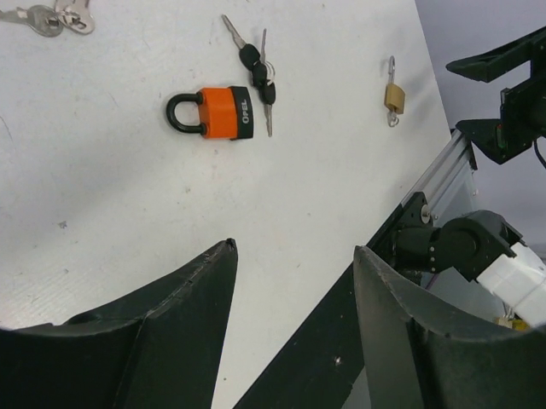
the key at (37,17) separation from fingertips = 0.235 meters
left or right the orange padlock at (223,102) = left
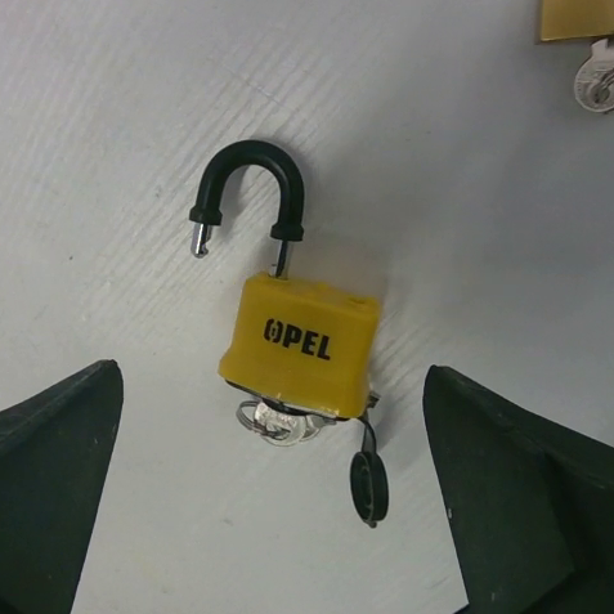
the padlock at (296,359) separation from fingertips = 0.025 meters
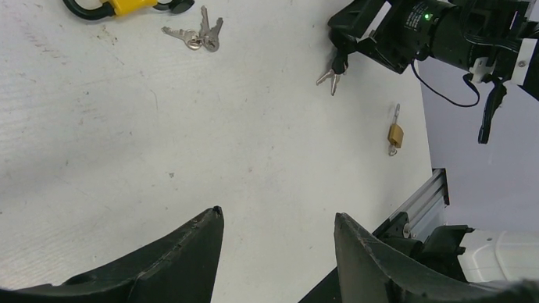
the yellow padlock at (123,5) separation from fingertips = 0.227 meters
